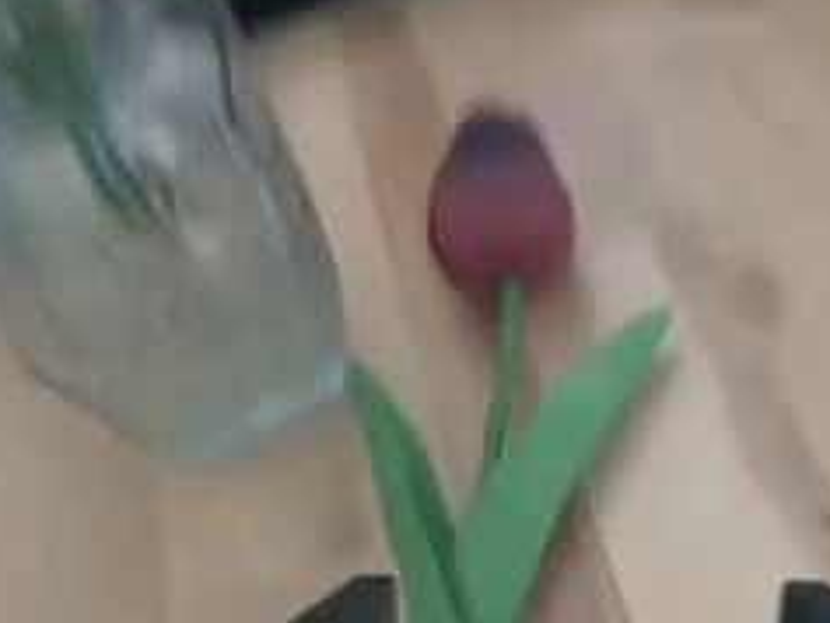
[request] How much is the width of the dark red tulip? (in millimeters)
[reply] About 34 millimeters
